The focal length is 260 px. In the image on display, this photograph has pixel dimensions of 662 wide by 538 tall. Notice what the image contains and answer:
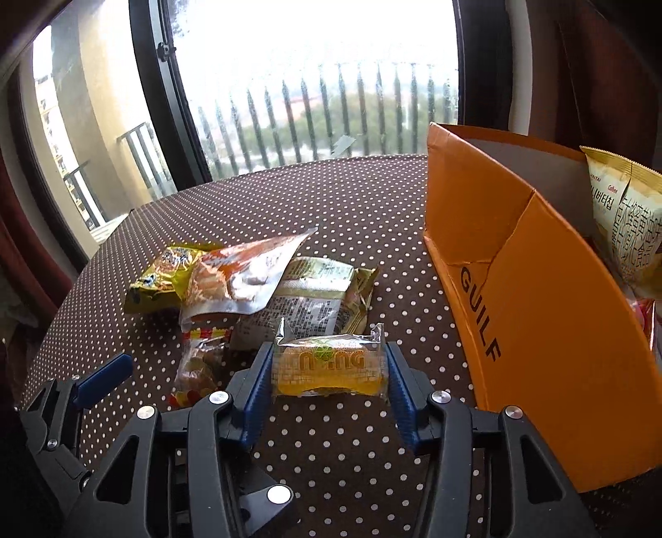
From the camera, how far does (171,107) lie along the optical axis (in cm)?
40.6

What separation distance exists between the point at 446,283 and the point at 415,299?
0.029 metres

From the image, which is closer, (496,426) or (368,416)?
(496,426)

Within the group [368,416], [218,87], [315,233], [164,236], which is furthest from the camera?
[218,87]

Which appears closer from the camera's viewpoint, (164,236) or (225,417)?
(225,417)

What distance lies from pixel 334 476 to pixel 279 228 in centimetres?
25.7

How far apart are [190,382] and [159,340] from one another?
0.268ft

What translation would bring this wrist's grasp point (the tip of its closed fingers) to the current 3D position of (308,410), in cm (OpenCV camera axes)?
(-1.7, 4.3, 2.1)

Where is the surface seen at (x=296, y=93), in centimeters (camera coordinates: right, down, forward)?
(-8.8, -46.4, 49.3)

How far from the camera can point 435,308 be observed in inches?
7.52

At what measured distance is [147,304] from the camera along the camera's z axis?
0.647ft

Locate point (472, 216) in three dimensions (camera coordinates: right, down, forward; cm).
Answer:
(8.3, -4.1, 13.3)

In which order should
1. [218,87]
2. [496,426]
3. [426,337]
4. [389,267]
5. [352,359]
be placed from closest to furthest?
[496,426] < [352,359] < [426,337] < [389,267] < [218,87]

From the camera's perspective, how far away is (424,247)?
24.1 cm

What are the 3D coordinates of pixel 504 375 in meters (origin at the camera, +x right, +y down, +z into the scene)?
(0.089, 0.047, 0.106)

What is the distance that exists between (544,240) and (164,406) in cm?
25.5

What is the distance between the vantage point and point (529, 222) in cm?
8.1

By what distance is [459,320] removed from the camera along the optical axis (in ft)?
0.562

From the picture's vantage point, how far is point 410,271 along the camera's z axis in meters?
0.222

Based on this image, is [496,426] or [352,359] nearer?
[496,426]

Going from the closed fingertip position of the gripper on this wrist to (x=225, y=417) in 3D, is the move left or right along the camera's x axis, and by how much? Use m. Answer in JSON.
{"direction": "left", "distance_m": 0.036}

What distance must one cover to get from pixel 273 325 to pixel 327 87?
0.599m

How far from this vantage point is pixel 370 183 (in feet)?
1.146

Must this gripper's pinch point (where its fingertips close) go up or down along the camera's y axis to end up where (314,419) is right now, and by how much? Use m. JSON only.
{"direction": "down", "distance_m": 0.047}

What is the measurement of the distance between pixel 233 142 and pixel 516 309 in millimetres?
702

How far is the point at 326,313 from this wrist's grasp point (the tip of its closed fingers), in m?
0.035

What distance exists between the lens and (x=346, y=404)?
151mm
